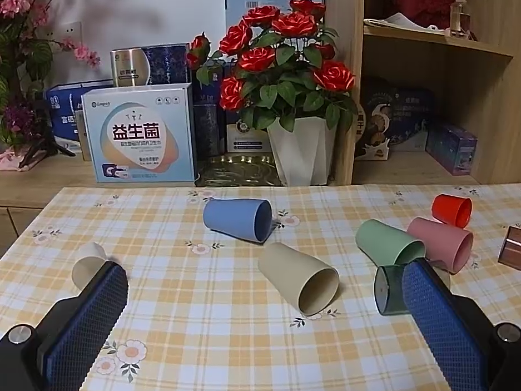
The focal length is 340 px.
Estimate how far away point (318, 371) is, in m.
0.334
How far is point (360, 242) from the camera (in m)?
0.524
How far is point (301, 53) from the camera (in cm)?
58.7
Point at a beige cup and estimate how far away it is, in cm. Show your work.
Position in the image: (294, 280)
Opposite edges: (281, 295), (311, 256)
Apparent size = sqrt((311 - 281)^2 + (295 - 256)^2) = 49 px
Physical size: about 6.4 cm
Distance = focal length * physical size / apparent size = 340 * 6.4 / 49 = 44.4 cm
